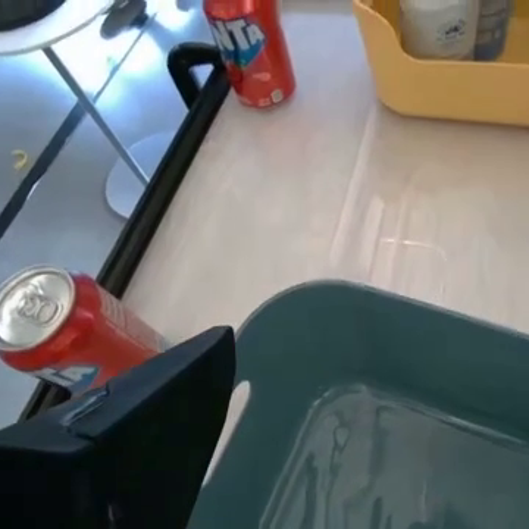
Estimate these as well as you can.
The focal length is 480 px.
**Question:** Is the dark frame rail at <159, 191> rightward of where the gripper currently is?
**Answer:** No

**Question:** Along the direction of approach, how far does the dark frame rail at <159, 191> lie ahead of the tips?
**Answer:** Roughly 36.2 cm

